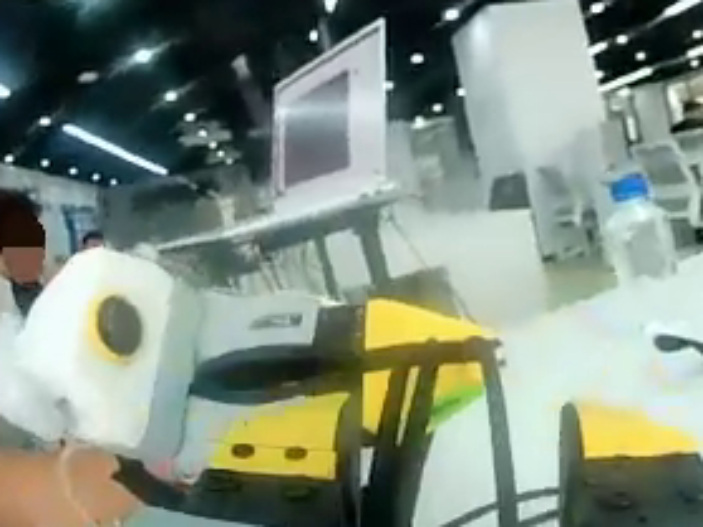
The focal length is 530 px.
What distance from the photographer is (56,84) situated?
14.694ft

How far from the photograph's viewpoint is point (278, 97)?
3.240ft

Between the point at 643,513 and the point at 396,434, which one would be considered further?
the point at 396,434

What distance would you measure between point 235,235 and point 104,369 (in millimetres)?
432

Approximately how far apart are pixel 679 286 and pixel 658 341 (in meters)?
0.256

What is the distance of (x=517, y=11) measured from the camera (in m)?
4.327

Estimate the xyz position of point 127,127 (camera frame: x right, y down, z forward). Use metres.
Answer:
(-2.643, -1.395, 5.649)

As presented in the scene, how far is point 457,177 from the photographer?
16.745 feet

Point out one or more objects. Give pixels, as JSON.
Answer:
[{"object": "water bottle", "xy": [638, 225]}]

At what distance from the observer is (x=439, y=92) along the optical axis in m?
5.168

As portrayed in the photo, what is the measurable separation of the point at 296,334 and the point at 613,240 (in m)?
0.345

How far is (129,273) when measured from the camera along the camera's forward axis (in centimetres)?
20.1

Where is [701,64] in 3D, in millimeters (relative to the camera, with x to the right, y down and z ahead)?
(3285, -1797, 3991)

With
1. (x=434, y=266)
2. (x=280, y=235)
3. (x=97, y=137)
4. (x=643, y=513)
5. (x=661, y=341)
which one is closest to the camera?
(x=643, y=513)

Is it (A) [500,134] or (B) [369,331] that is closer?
(B) [369,331]

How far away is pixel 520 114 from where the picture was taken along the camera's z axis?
14.101ft

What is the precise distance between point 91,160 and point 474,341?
641.7cm

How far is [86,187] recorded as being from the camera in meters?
5.697
